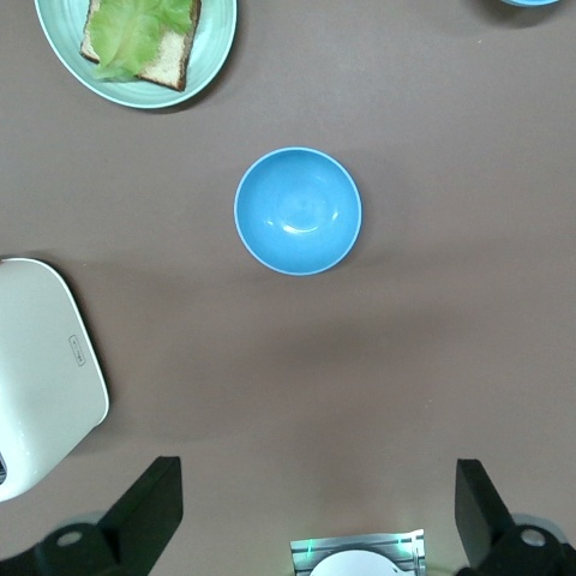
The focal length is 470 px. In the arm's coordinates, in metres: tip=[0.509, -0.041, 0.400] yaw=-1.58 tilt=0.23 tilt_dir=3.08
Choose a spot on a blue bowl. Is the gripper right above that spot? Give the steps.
Blue bowl: pixel (297, 198)
Spot straight below the gripper: (343, 250)
Gap right in the picture: about -0.052 m
Gap up in the picture: about 0.052 m
Picture right, in the arm's axes = (cos(yaw), sin(yaw)) = (cos(-1.58), sin(-1.58)) = (-0.009, -1.000)
Picture up, in the arm's axes = (-sin(yaw), cos(yaw)) = (1.000, -0.009)
Move = gap right * picture right + gap up * picture up = -0.052 * (-0.009, -1.000) + 0.052 * (1.000, -0.009) = (0.052, 0.052) m
Goal = tip + move = (0.509, -0.041) + (0.052, 0.052) = (0.561, 0.011) m
Distance to move = sqrt(0.052^2 + 0.052^2) = 0.074 m
Lined up (within 0.02 m)? 0.074 >= 0.02, so no
